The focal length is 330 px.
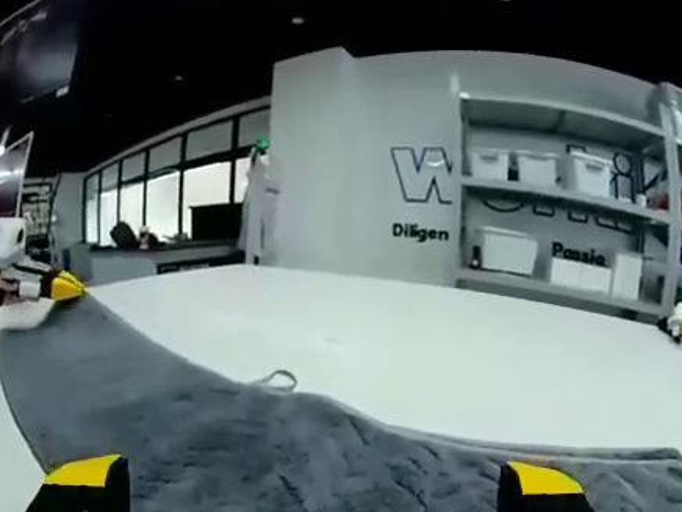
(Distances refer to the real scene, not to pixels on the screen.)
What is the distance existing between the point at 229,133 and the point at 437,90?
2740 millimetres

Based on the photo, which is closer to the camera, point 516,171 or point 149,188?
point 516,171

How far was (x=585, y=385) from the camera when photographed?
0.281m

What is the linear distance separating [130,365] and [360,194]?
263.7 cm

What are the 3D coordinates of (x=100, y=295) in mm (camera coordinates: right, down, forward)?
(-537, 66, 602)

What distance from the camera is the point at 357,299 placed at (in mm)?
668

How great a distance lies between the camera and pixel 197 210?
4187 mm

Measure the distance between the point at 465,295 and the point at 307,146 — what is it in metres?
2.367

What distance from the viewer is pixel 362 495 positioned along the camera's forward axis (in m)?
0.132

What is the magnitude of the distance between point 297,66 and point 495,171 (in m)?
2.061

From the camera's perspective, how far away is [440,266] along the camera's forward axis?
2.555 m

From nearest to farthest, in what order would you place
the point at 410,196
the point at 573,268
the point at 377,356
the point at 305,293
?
the point at 377,356, the point at 305,293, the point at 573,268, the point at 410,196

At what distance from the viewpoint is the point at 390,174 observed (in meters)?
2.690

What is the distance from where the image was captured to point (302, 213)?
2894 millimetres

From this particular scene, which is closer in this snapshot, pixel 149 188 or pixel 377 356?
pixel 377 356

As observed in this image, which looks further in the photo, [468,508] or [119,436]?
[119,436]

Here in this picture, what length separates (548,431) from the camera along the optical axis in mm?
202

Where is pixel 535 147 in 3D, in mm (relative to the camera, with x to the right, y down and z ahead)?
(1507, -898, 2169)

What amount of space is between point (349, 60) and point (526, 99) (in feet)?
5.576

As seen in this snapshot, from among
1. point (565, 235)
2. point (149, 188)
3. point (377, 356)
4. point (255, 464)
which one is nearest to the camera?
point (255, 464)

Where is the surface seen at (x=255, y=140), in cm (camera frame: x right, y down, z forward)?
(-101.1, -147.4, 387.3)

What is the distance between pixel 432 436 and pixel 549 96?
293.0 centimetres

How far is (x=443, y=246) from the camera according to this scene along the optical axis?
2.537 meters
